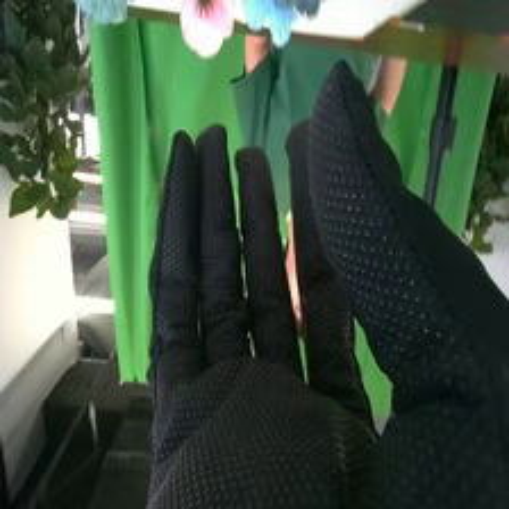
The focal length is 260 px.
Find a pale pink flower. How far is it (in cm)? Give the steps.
Location: (207, 26)
Edge pixels: (182, 29), (232, 29)
Size in pixels = 232 − 182 = 50 px
True size ≈ 4.4 cm
Distance from the camera = focal length × true size / size in pixels = 260 × 4.4 / 50 = 22.9 cm
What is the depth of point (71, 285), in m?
3.274
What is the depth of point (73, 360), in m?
3.506
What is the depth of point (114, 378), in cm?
328.1
